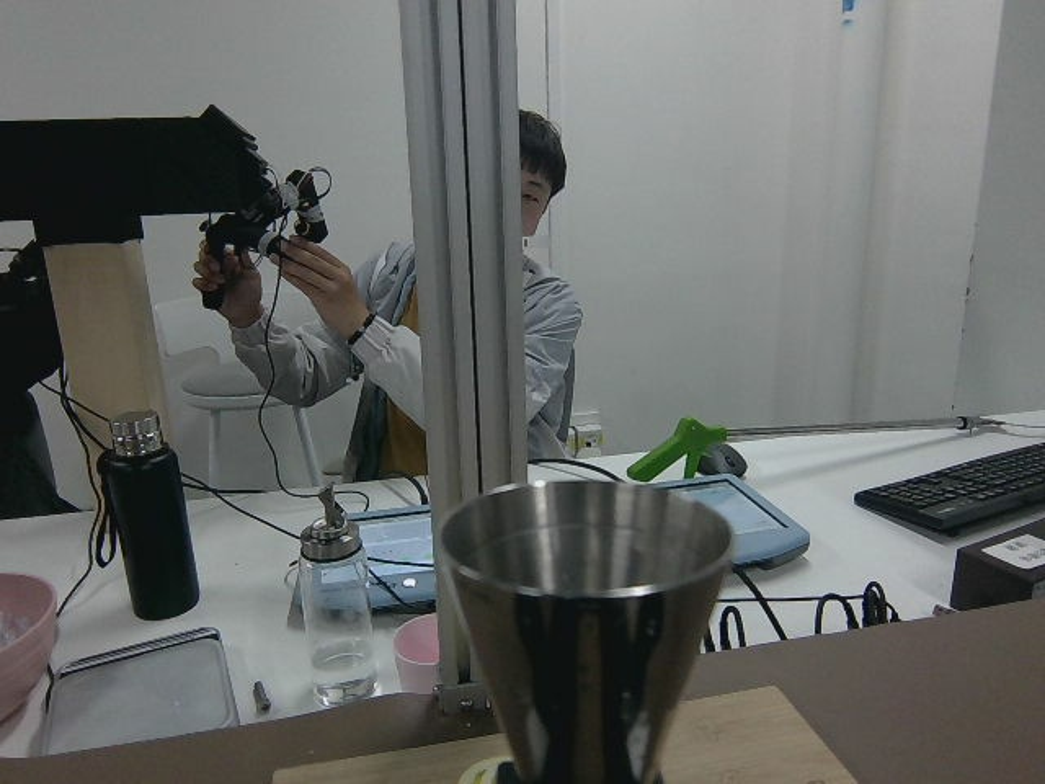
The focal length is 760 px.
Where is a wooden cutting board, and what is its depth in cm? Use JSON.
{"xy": [745, 735], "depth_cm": 47.1}
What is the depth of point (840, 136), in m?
2.215
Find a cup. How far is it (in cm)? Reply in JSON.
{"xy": [415, 641], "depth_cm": 66.1}
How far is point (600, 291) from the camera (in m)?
2.529
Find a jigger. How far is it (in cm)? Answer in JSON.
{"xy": [552, 613], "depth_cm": 13.9}
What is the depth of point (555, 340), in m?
1.314
